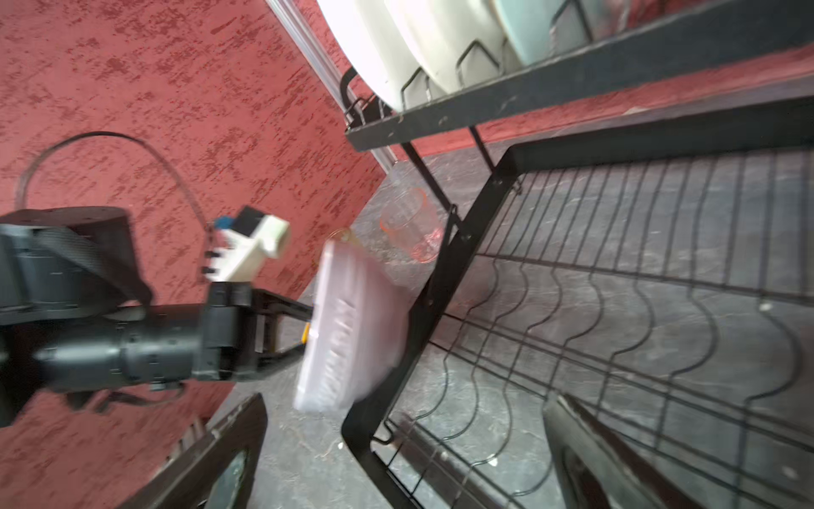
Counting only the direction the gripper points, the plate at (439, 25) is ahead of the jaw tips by ten centimetres.
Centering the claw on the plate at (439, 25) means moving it two centimetres to the right and eleven centimetres up.
